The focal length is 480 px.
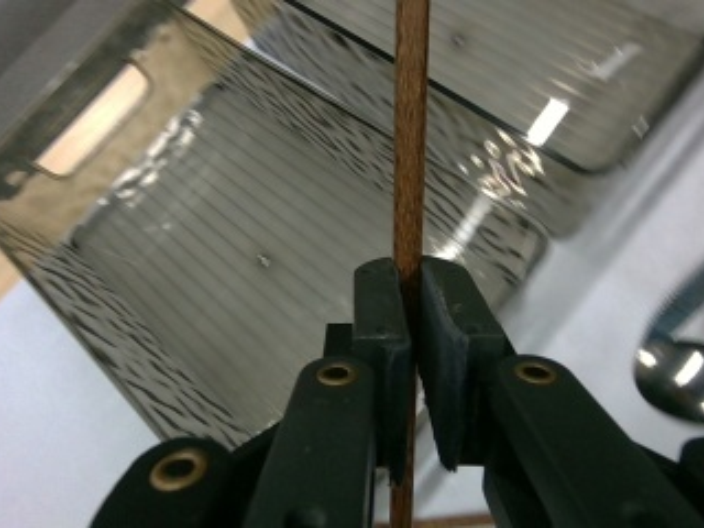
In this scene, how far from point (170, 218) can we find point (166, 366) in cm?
10.2

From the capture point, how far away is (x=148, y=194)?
0.321 meters

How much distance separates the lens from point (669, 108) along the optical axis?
0.254m

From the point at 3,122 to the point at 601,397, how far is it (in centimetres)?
171.0

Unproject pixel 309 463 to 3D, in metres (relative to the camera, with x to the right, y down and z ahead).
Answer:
(-0.005, 0.021, 0.051)

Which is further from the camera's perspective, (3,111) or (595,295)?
(3,111)

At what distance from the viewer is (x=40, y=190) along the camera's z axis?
0.294m

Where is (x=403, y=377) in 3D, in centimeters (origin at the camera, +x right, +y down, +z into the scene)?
(0.8, 1.7, 7.2)

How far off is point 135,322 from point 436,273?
0.791 feet

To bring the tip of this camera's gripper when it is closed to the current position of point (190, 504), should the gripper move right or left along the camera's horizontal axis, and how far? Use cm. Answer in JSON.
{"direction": "left", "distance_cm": 2.9}

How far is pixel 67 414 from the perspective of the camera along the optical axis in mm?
283

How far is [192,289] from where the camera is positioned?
29.0 cm

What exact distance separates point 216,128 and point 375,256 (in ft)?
0.482

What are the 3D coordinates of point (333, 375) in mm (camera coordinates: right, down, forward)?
(-3, 16, 67)

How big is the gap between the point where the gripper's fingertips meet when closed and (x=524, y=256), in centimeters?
10.6

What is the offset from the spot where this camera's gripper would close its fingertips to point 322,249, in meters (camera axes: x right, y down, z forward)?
(-0.030, -0.016, 0.164)

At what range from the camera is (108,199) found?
1.076 feet

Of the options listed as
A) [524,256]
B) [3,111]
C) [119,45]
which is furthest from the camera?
[3,111]

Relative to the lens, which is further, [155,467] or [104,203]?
[104,203]

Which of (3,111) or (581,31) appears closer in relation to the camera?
(581,31)

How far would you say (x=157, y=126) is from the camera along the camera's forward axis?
32.9 centimetres

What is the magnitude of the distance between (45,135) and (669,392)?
35.5 centimetres

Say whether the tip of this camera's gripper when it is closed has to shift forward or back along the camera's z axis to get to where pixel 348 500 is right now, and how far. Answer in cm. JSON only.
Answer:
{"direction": "back", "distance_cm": 6.6}

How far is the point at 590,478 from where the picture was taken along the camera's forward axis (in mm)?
48

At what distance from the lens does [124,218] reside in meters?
0.319

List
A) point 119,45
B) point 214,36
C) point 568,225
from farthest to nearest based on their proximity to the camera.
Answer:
point 119,45, point 214,36, point 568,225

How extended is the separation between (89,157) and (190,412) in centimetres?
18.3
